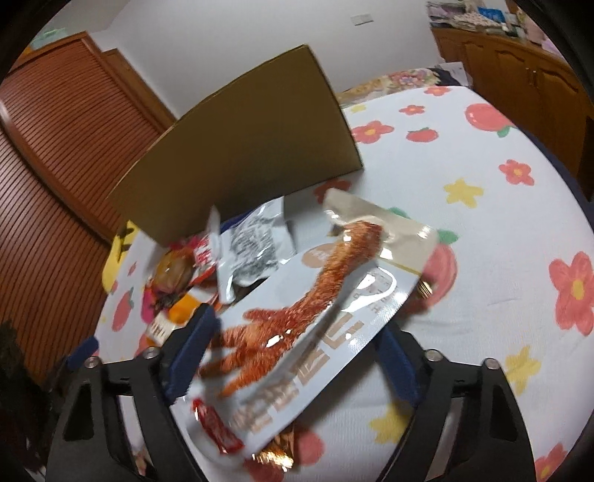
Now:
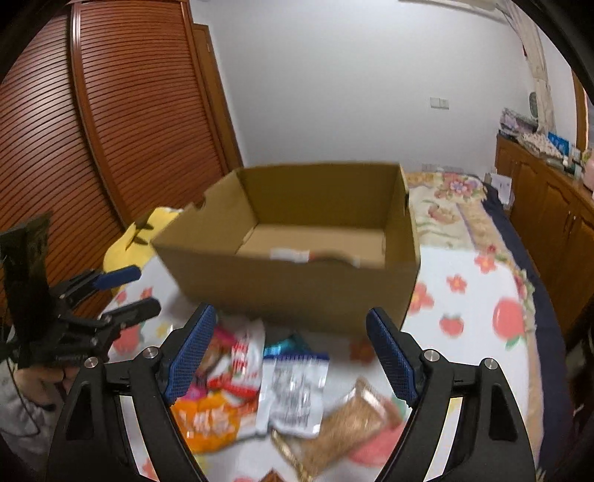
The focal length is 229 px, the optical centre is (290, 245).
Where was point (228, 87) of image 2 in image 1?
[161, 90]
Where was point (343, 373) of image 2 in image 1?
[316, 215]
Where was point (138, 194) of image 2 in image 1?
[112, 209]
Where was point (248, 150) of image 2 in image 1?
hidden
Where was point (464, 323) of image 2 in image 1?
[436, 131]
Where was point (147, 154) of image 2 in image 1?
[106, 171]
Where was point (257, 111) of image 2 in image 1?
[197, 98]
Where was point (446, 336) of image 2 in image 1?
[420, 143]
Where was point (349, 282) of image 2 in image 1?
[257, 99]
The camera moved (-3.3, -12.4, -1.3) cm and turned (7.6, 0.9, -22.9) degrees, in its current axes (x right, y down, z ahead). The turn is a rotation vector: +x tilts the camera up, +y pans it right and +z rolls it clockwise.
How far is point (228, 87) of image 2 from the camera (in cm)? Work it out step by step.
In image 1: (161, 90)
Lens distortion: too large to triangulate
Depth ≈ 179.5 cm
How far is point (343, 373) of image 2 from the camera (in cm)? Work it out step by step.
In image 1: (316, 215)
Lens distortion: too large to triangulate
Depth ≈ 20.7 cm
